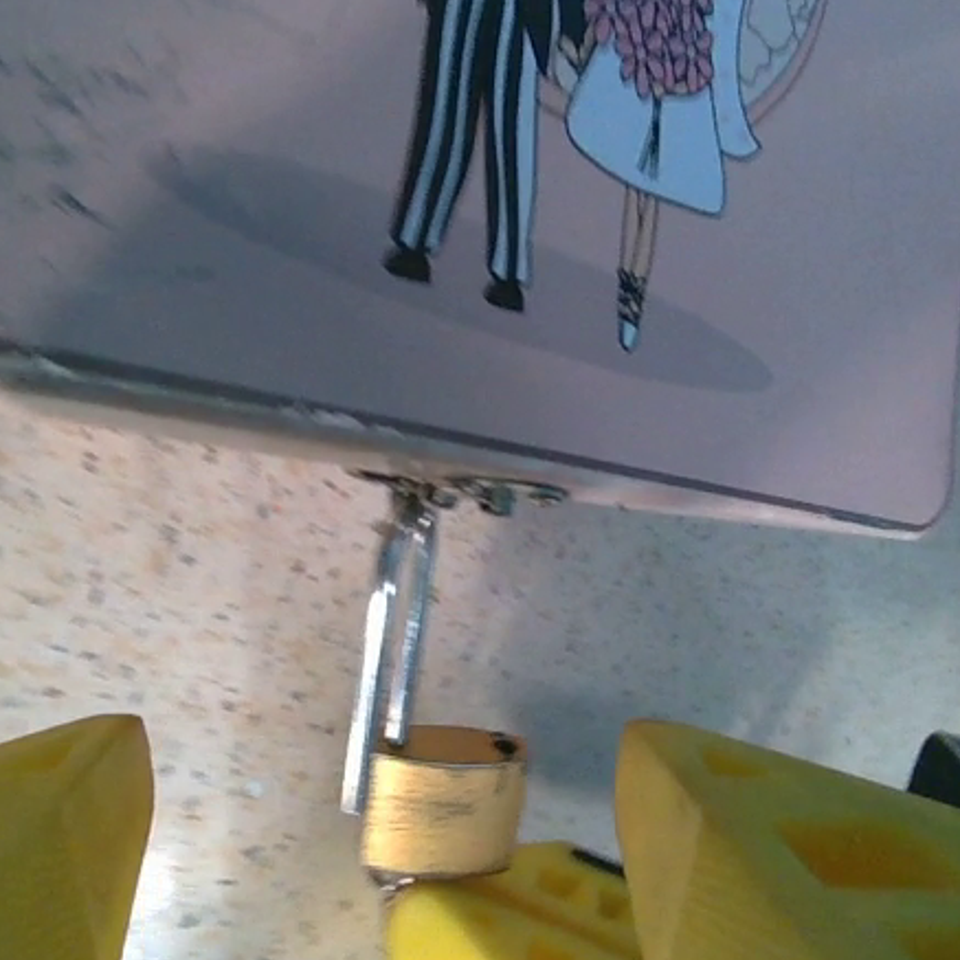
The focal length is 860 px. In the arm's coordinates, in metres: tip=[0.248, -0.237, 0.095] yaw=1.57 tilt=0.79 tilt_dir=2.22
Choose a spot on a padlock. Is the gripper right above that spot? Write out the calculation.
Padlock: pixel (436, 794)
Where the gripper would land: (99, 623)
Error right in the picture ~ 0.048 m
Error up in the picture ~ -0.031 m
Picture right, in the arm's axes = (cos(yaw), sin(yaw)) = (cos(1.57), sin(1.57)) = (0.001, 1.000)
Picture up, in the arm's axes = (-sin(yaw), cos(yaw)) = (-1.000, 0.001)
Move = error right * picture right + error up * picture up = 0.048 * (0.001, 1.000) + (-0.031) * (-1.000, 0.001) = (0.031, 0.048) m
Goal = tip + move = (0.248, -0.237) + (0.031, 0.048) = (0.279, -0.189) m
Distance to move = sqrt(0.031**2 + 0.048**2) = 0.057 m
Lined up (within 0.02 m)? 0.057 >= 0.02, so no
